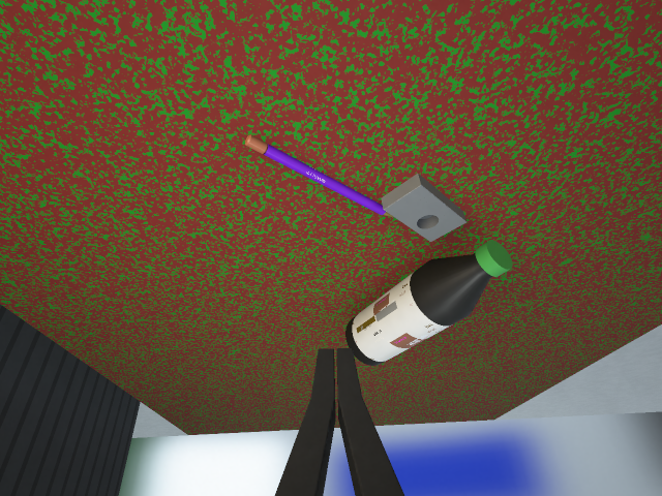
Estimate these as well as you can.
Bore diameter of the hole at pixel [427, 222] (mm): 18
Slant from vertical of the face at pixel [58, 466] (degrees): 0
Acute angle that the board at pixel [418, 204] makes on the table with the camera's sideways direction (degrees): 44
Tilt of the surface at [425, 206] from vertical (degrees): 90
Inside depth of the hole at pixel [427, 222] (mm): 11
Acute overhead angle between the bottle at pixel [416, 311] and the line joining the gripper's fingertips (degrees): 59
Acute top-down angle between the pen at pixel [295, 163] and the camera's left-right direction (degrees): 38
